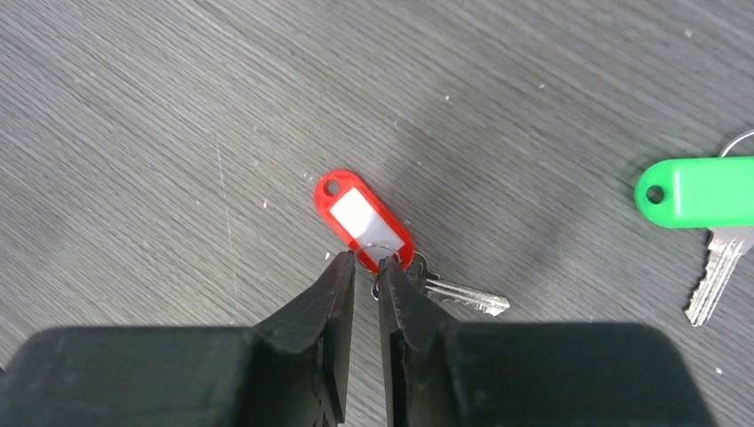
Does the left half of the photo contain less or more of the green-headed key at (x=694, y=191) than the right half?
less
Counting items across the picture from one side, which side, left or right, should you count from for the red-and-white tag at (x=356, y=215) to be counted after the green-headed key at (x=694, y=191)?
right
